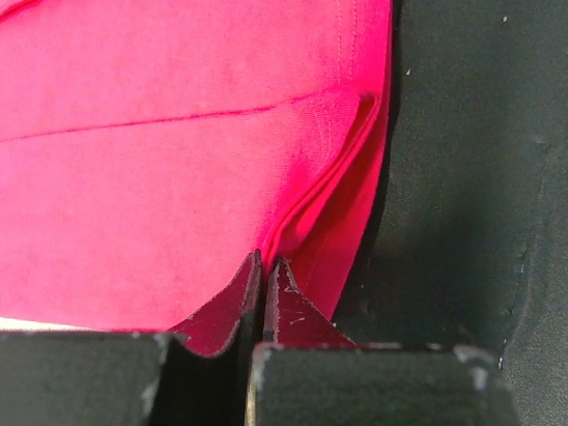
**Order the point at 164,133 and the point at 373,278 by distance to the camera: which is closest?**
the point at 373,278

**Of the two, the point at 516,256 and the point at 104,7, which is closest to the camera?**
the point at 516,256

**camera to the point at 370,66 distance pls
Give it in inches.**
6.2in

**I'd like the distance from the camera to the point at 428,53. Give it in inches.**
6.0in

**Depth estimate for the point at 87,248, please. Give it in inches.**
8.5in

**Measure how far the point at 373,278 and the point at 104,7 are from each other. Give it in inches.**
8.0in

